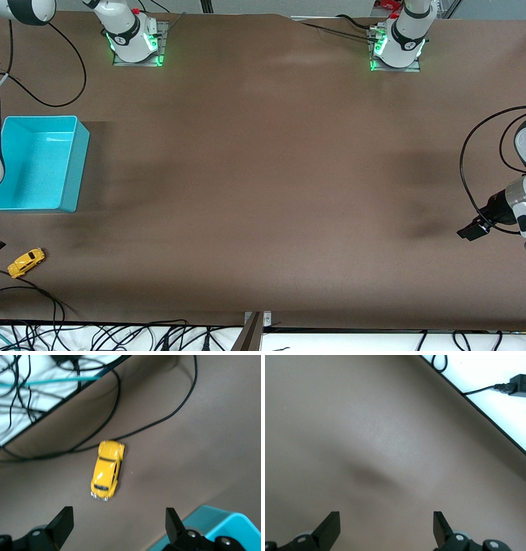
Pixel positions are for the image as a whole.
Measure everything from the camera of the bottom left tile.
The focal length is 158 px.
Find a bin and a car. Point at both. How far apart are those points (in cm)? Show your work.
Bin: at (216, 522), depth ≈ 21.1 cm
Car: at (106, 469), depth ≈ 28.3 cm
Offset in the image plane ≈ 17.1 cm
Depth offset = 28.3 − 21.1 = 7.2 cm
Distance = √(offset in the image plane² + depth offset²) = √(17.1² + 7.2²) = 18.6 cm
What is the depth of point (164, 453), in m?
0.313
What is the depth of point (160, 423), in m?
0.321
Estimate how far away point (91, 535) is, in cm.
30.1
